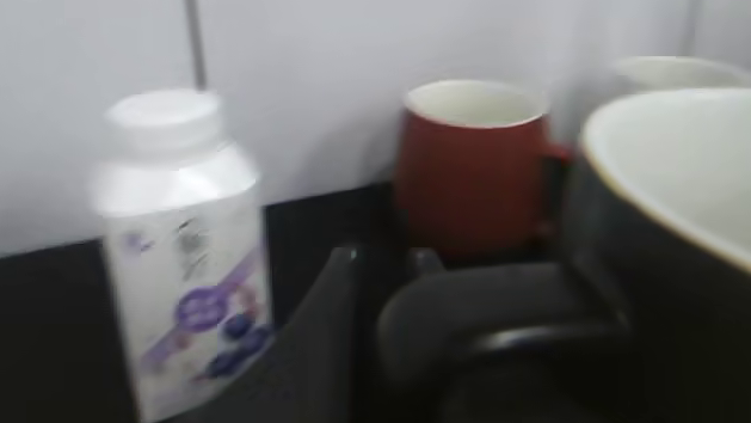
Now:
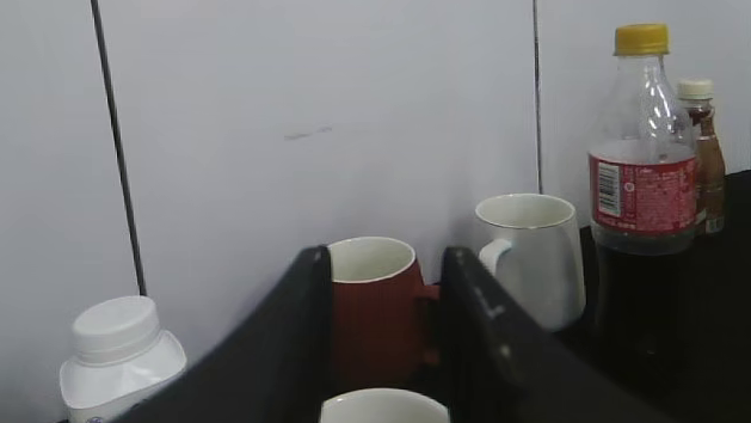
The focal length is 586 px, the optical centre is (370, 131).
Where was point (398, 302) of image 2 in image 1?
[520, 156]
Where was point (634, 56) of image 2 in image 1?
out of view
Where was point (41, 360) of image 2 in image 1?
[82, 167]
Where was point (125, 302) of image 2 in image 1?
[180, 94]
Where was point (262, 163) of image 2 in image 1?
out of view
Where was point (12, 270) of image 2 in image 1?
[48, 54]
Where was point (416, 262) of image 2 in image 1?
[547, 110]
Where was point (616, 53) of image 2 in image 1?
out of view
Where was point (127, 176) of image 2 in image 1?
out of view
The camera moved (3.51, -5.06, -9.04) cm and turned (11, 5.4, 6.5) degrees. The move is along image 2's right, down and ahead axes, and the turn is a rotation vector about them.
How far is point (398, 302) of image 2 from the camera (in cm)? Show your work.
Same point in image 1: (520, 156)
Lens distortion: small
Corrected for the turn = (520, 156) rotated by (-11, -5.4, -6.5) degrees = (473, 255)
Shift in x = 473 - 398 = 75 px
Pixels from centre = 473 - 370 = 103 px
Depth = (focal length * move right - pixels from centre * move ahead) / shift = (586 * 3.51 - 103 * (-9.04)) / 75 = (2056.86 - (-931.12)) / 75 = 2987.98 / 75 = 39.8 cm
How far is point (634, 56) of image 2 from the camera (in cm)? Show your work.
Same point in image 1: out of view, so can't triangulate
Depth by eye ~ 35.9 cm
